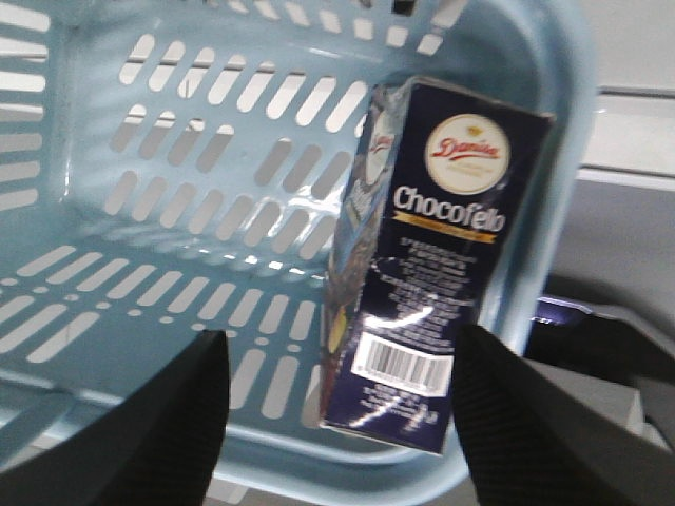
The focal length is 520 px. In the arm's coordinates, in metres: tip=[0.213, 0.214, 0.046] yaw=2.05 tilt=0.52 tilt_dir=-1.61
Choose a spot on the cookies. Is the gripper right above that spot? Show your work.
Cookies: at (432, 265)
Where the gripper would land: (418, 305)
Offset right in the picture ≈ 0.005 m
Offset up in the picture ≈ 0.014 m
Picture right, in the arm's axes = (cos(yaw), sin(yaw)) = (cos(2.05), sin(2.05)) = (-0.461, 0.887)
Picture up, in the arm's axes = (-sin(yaw), cos(yaw)) = (-0.887, -0.461)
Move = offset right · picture right + offset up · picture up = 0.005 · (-0.461, 0.887) + 0.014 · (-0.887, -0.461) = (-0.015, -0.002) m
New position = tip + move = (0.213, 0.214) + (-0.015, -0.002) = (0.198, 0.212) m
Length of the move = √((-0.015)² + (-0.002)²) = 0.015 m
Lined up (within 0.02 m)? 0.015 < 0.02, so yes
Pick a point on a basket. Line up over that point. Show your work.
Basket: at (566, 127)
Where the gripper would land: (418, 305)
Offset right in the picture ≈ 0.041 m
Offset up in the picture ≈ 0.060 m
Picture right, in the arm's axes = (cos(yaw), sin(yaw)) = (cos(2.05), sin(2.05)) = (-0.461, 0.887)
Picture up, in the arm's axes = (-sin(yaw), cos(yaw)) = (-0.887, -0.461)
Move = offset right · picture right + offset up · picture up = 0.041 · (-0.461, 0.887) + 0.060 · (-0.887, -0.461) = (-0.072, 0.009) m
New position = tip + move = (0.213, 0.214) + (-0.072, 0.009) = (0.141, 0.223) m
Length of the move = √((-0.072)² + 0.009²) = 0.073 m
Lined up before the move (within 0.02 m)? 0.073 ≥ 0.02, so no
